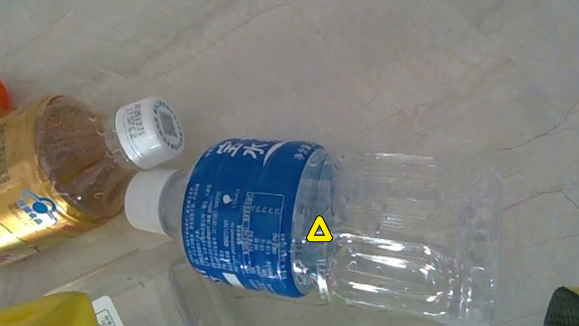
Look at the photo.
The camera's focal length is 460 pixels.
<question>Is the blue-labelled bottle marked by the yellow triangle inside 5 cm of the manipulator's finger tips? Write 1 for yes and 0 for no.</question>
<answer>0</answer>
